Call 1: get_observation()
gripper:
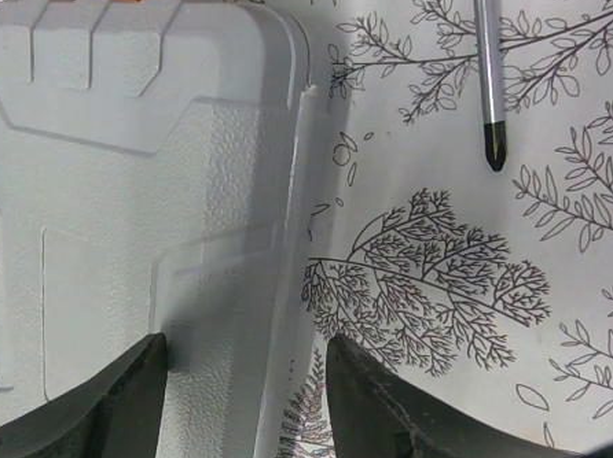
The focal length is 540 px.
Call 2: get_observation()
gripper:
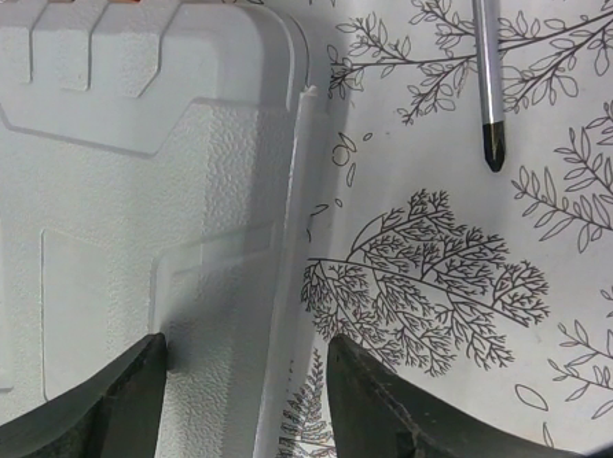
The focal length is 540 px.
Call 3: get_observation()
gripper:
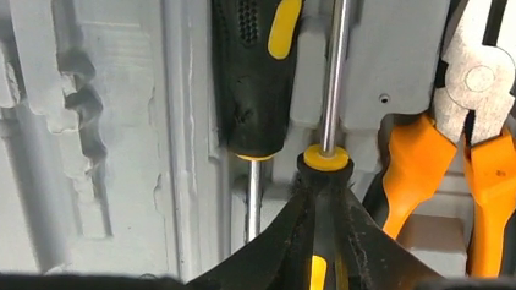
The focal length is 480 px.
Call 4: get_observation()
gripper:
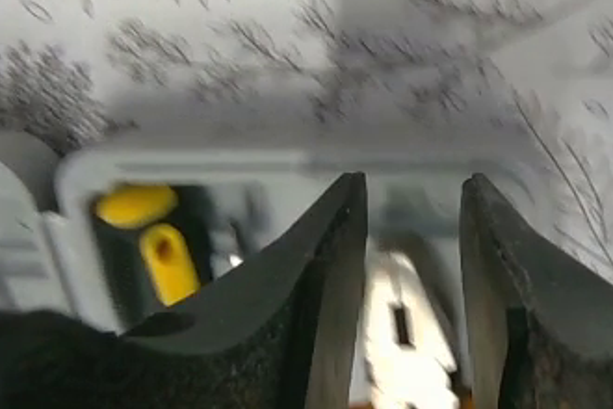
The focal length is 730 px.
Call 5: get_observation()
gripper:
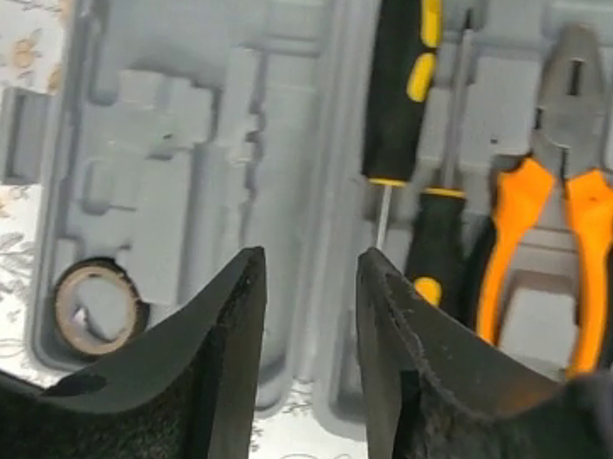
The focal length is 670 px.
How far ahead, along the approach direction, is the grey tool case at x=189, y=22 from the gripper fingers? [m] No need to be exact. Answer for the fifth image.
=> 0.16 metres
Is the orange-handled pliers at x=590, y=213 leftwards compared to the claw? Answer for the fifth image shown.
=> No
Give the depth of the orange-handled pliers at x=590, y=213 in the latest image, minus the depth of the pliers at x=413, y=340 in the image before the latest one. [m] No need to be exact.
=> 0.06 metres
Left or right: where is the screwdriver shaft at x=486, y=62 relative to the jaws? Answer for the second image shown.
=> Right
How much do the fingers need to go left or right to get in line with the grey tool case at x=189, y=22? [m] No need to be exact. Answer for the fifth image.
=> 0.05 metres left
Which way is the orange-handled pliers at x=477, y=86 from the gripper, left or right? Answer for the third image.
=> Right
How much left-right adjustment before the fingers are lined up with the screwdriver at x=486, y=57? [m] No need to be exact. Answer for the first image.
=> 0.06 metres right
